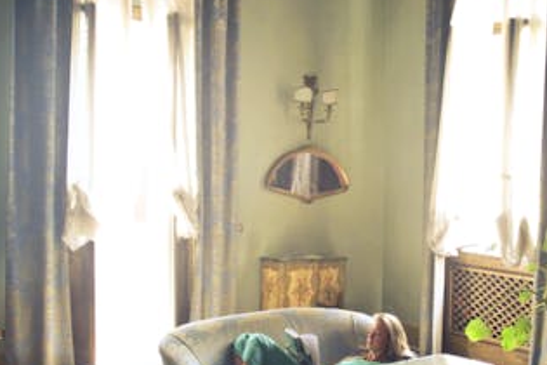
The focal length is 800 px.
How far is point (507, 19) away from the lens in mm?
6503

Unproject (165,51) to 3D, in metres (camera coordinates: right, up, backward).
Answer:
(-0.88, 1.09, -7.06)

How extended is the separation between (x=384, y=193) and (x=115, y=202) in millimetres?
2721

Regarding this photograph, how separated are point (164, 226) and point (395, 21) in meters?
3.03

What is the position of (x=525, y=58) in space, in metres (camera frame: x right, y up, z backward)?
(2.03, 1.01, -6.34)

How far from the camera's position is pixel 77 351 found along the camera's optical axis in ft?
22.2

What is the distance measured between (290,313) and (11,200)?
2484 mm

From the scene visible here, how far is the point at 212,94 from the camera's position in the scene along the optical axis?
282 inches

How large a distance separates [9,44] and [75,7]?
22.7 inches

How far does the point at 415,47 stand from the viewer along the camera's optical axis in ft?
25.2

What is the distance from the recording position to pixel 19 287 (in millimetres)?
6471

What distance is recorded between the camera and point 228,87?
7.29 metres

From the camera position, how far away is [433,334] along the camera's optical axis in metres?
7.15

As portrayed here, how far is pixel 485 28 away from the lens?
6.82 metres

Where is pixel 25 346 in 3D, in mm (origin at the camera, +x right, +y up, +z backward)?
(-1892, -1279, -6469)

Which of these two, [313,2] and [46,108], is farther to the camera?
[313,2]

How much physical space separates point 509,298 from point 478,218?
29.4 inches

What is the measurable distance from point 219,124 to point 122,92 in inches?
33.3

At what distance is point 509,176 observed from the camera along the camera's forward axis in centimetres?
644

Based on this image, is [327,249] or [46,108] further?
[327,249]
